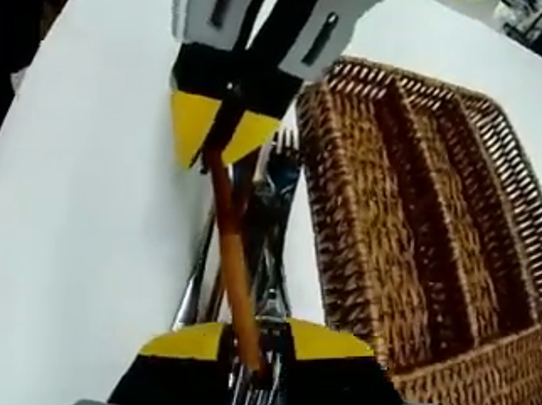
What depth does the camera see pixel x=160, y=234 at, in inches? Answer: about 9 inches
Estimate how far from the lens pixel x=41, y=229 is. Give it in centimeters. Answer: about 20 centimeters
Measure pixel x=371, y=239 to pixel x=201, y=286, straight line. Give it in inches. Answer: about 5 inches
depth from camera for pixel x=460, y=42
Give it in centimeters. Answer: about 51 centimeters
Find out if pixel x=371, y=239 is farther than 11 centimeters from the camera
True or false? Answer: true
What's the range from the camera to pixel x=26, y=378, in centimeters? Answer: about 15 centimeters
